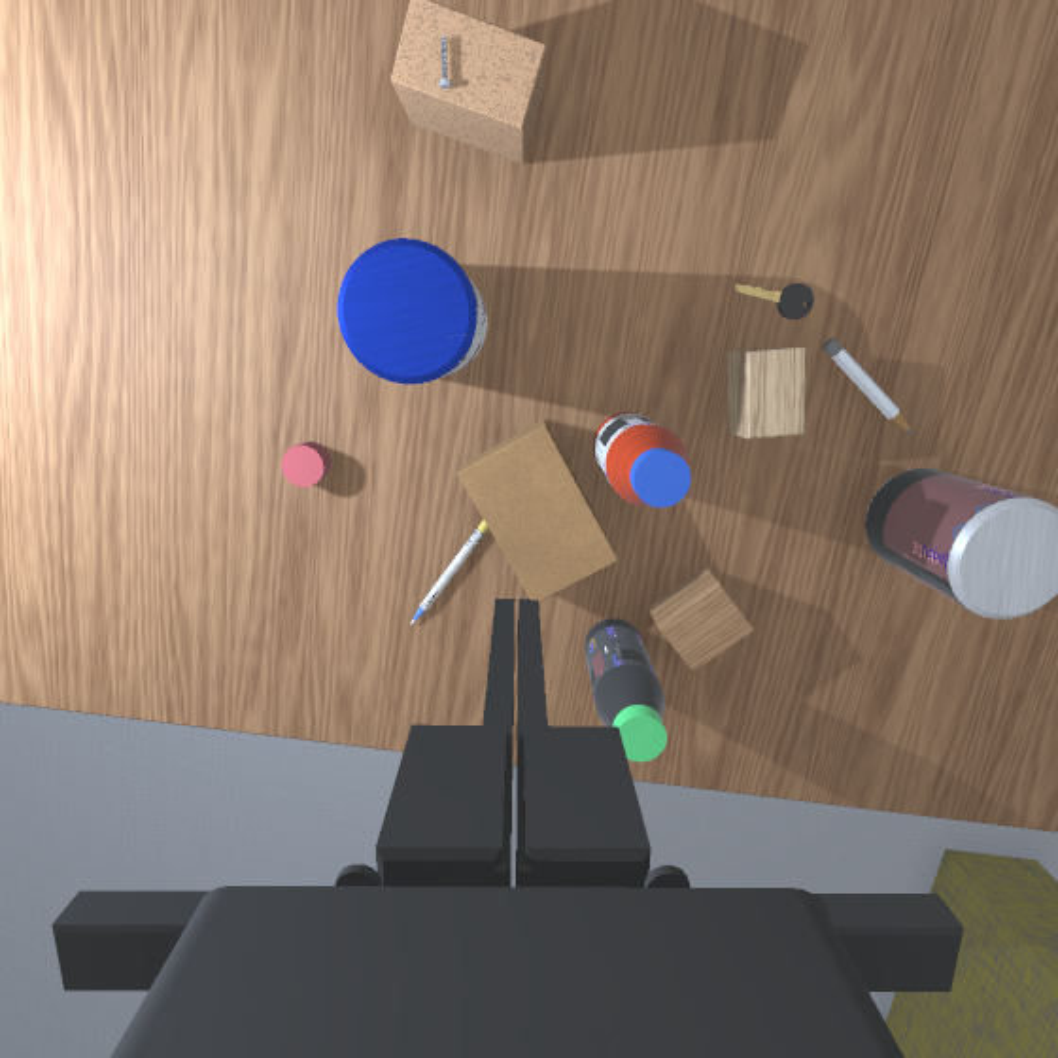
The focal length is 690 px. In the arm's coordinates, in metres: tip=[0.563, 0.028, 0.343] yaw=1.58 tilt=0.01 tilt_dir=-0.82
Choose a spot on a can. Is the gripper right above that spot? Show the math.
Can: pixel (410, 312)
Where the gripper would land: (521, 456)
Error right in the image ≈ -0.059 m
Error up in the image ≈ 0.085 m
Image right, in the arm's axes = (cos(yaw), sin(yaw)) = (cos(1.58), sin(1.58)) = (-0.009, 1.000)
Image up, in the arm's axes = (-sin(yaw), cos(yaw)) = (-1.000, -0.009)
Move = error right * image right + error up * image up = -0.059 * (-0.009, 1.000) + 0.085 * (-1.000, -0.009) = (-0.084, -0.060) m
Goal = tip + move = (0.563, 0.028) + (-0.084, -0.060) = (0.479, -0.032) m
Length of the move = sqrt((-0.084)^2 + (-0.060)^2) = 0.103 m
Lined up (within 0.02 m)? 0.103 >= 0.02, so no
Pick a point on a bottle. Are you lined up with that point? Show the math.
Bottle: pixel (643, 460)
Where the gripper would land: (521, 456)
Error right in the image ≈ 0.063 m
Error up in the image ≈ 0.013 m
Image right, in the arm's axes = (cos(yaw), sin(yaw)) = (cos(1.58), sin(1.58)) = (-0.009, 1.000)
Image up, in the arm's axes = (-sin(yaw), cos(yaw)) = (-1.000, -0.009)
Move = error right * image right + error up * image up = 0.063 * (-0.009, 1.000) + 0.013 * (-1.000, -0.009) = (-0.014, 0.063) m
Goal = tip + move = (0.563, 0.028) + (-0.014, 0.063) = (0.549, 0.091) m
Length of the move = sqrt((-0.014)^2 + 0.063^2) = 0.065 m
Lined up (within 0.02 m)? 0.065 >= 0.02, so no
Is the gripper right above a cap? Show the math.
Cap: pixel (307, 463)
Where the gripper would land: (521, 456)
Error right in the image ≈ -0.147 m
Error up in the image ≈ -0.012 m
Image right, in the arm's axes = (cos(yaw), sin(yaw)) = (cos(1.58), sin(1.58)) = (-0.009, 1.000)
Image up, in the arm's axes = (-sin(yaw), cos(yaw)) = (-1.000, -0.009)
Move = error right * image right + error up * image up = -0.147 * (-0.009, 1.000) + (-0.012) * (-1.000, -0.009) = (0.013, -0.147) m
Goal = tip + move = (0.563, 0.028) + (0.013, -0.147) = (0.576, -0.119) m
Length of the move = sqrt(0.013^2 + (-0.147)^2) = 0.148 m
Lined up (within 0.02 m)? 0.148 >= 0.02, so no
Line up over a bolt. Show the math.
Bolt: pixel (444, 65)
Where the gripper would land: (521, 456)
Error right in the image ≈ -0.044 m
Error up in the image ≈ 0.210 m
Image right, in the arm's axes = (cos(yaw), sin(yaw)) = (cos(1.58), sin(1.58)) = (-0.009, 1.000)
Image up, in the arm's axes = (-sin(yaw), cos(yaw)) = (-1.000, -0.009)
Move = error right * image right + error up * image up = -0.044 * (-0.009, 1.000) + 0.210 * (-1.000, -0.009) = (-0.210, -0.046) m
Goal = tip + move = (0.563, 0.028) + (-0.210, -0.046) = (0.353, -0.018) m
Length of the move = sqrt((-0.210)^2 + (-0.046)^2) = 0.215 m
Lined up before the move (within 0.02 m)? 0.215 >= 0.02, so no
